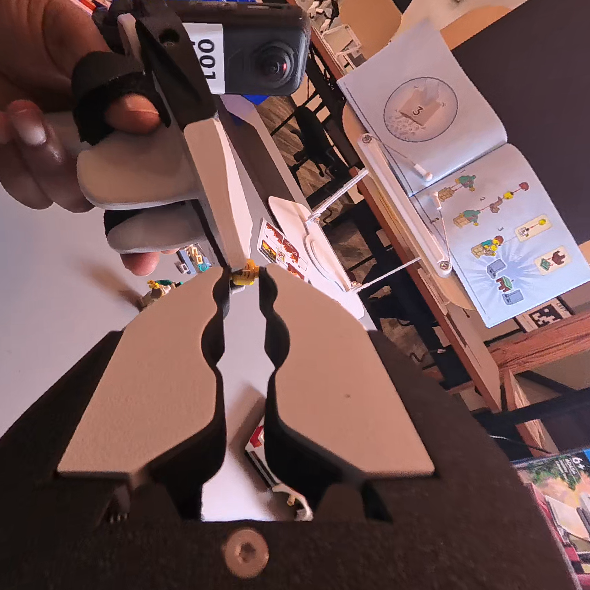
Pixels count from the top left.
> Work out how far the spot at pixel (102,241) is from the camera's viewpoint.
About 25.3 centimetres.
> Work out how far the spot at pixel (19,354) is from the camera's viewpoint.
About 17.2 centimetres.
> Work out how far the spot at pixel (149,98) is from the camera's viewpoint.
About 13.3 centimetres.
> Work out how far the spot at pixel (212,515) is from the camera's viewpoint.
About 22.4 centimetres.
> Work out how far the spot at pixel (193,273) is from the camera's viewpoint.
About 32.2 centimetres.
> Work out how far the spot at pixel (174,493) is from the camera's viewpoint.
About 6.9 centimetres.
